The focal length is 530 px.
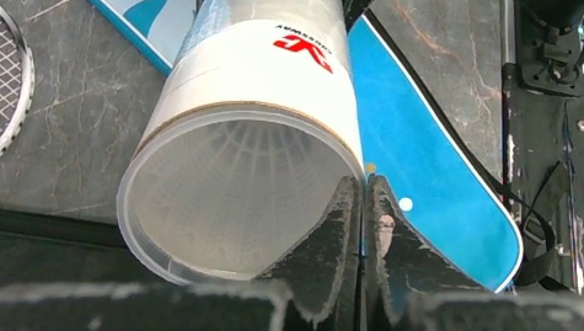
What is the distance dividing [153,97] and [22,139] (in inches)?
3.69

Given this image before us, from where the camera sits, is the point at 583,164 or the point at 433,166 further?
the point at 583,164

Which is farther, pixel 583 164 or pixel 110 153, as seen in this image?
pixel 583 164

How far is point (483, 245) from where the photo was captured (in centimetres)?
39.3

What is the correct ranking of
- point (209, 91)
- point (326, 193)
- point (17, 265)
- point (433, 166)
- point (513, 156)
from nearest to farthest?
point (209, 91) → point (326, 193) → point (17, 265) → point (433, 166) → point (513, 156)

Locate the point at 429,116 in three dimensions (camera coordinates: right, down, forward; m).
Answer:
(0.112, -0.040, 0.418)

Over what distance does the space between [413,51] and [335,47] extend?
0.325 meters

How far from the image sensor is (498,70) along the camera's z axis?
492mm

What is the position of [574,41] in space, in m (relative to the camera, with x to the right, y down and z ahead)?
(0.289, -0.126, 0.501)

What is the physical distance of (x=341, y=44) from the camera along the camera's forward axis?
19.1cm

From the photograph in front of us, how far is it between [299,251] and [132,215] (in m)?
0.073

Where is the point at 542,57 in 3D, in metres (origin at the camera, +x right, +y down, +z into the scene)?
(0.247, -0.106, 0.489)

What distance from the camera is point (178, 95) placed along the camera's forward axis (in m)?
0.146

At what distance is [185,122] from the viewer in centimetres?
13.7

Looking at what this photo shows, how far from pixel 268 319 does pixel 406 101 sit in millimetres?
405

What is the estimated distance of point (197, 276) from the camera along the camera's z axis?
0.166 metres

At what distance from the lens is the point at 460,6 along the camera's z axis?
510 millimetres

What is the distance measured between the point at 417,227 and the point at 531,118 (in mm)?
179

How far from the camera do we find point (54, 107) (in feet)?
1.395

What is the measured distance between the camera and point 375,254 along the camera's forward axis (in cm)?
9.1

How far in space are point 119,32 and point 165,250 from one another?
1.096ft

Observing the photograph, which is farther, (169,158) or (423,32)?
(423,32)

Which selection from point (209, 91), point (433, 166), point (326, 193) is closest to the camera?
point (209, 91)
